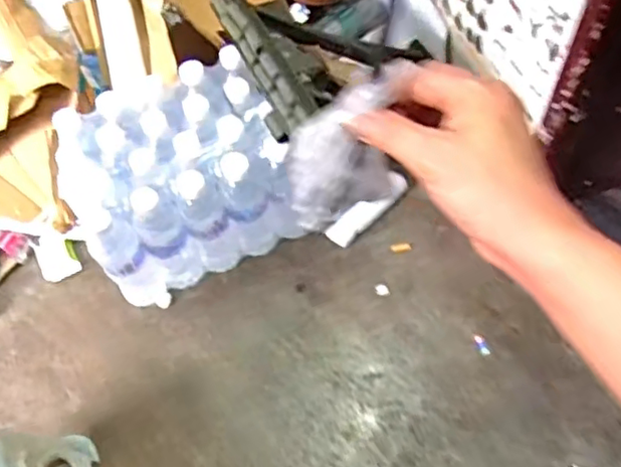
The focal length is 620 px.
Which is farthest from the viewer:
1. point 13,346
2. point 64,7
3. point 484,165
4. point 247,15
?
point 64,7

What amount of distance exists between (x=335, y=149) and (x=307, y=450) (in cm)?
55.4

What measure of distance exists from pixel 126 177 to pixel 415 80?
23.42 inches

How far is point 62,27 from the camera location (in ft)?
3.632

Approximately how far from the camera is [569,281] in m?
0.322

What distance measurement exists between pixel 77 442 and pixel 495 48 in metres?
0.807

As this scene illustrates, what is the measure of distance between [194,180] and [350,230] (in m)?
0.277

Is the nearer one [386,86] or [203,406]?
[386,86]

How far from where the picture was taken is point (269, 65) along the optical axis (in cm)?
78.3

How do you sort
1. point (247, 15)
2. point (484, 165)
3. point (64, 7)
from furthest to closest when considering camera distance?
point (64, 7) → point (247, 15) → point (484, 165)

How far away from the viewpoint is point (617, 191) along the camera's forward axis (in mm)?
1007

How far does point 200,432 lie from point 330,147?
1.894 ft

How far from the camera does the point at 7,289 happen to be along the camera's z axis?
97.6 cm

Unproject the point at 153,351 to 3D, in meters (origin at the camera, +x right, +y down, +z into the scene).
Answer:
(-0.229, 0.172, 0.908)

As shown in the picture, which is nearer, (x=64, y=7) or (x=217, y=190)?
(x=217, y=190)

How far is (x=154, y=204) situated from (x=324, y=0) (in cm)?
58.1

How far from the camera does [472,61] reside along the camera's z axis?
1.021m

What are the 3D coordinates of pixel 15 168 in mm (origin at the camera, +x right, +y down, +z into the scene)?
(-474, -104, 1002)

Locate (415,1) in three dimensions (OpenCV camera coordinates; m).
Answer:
(0.184, -0.406, 1.093)

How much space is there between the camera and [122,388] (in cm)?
88.2

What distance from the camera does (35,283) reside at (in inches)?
38.70

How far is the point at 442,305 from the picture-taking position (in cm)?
91.7

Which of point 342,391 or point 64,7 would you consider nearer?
point 342,391
